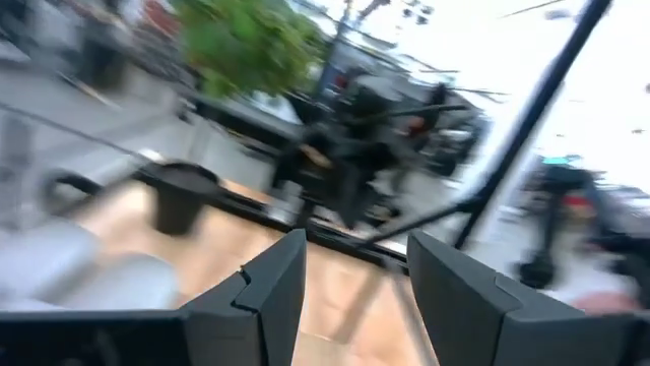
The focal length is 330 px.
What's the horizontal offset of the plant from the tool tip in this view, in centimeters? A rough figure will do. Count left as positive.
Answer: 11
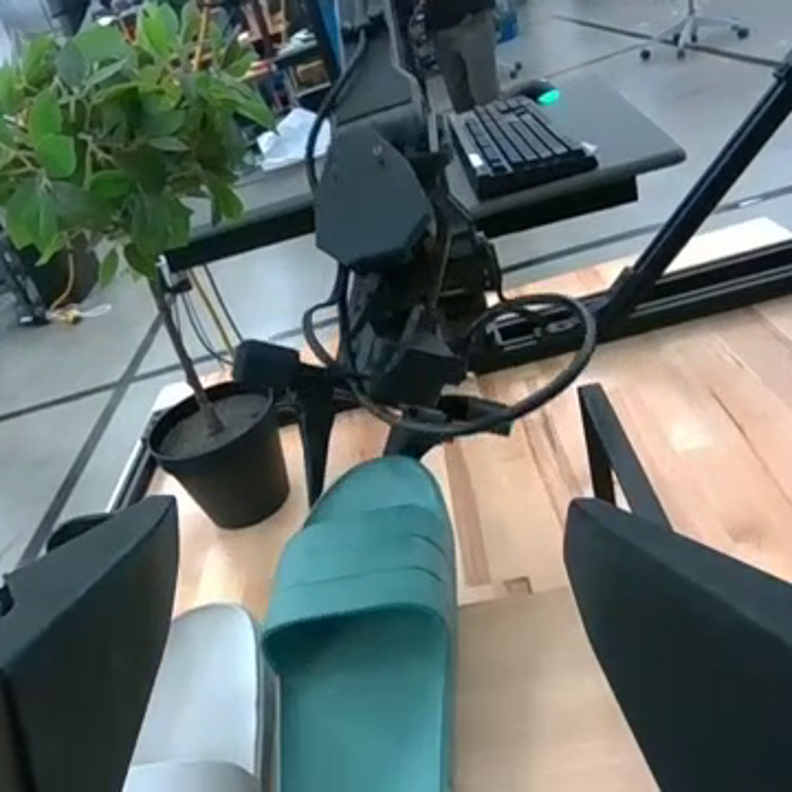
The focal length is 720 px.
What's the horizontal offset of the plant from the tool tip in this view, in centimeters? A rough figure will do. Positive means left.
Answer: 15
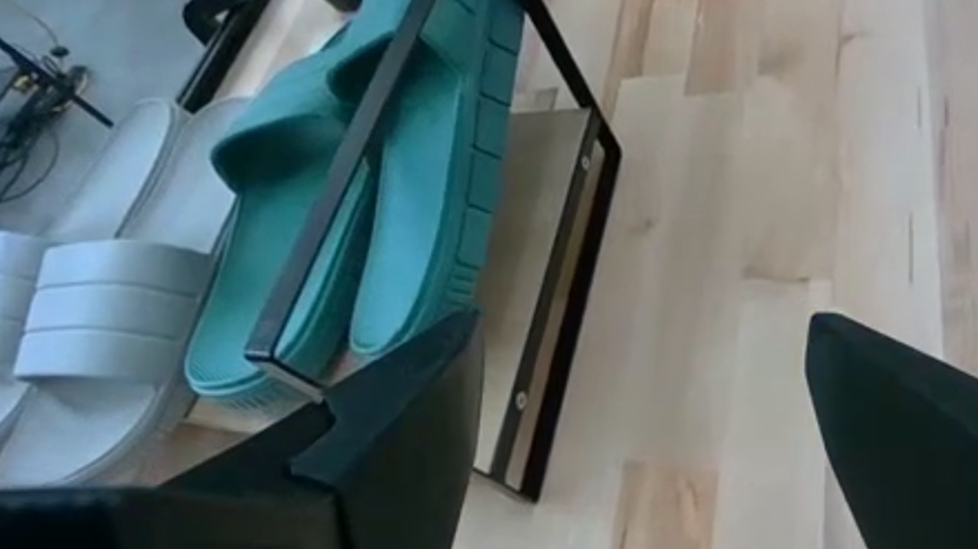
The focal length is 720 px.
What's the horizontal offset of the strap at (58, 354) from the tool tip in this view, in centimeters? A rough figure will do. Use signs: + is left.
Answer: 27
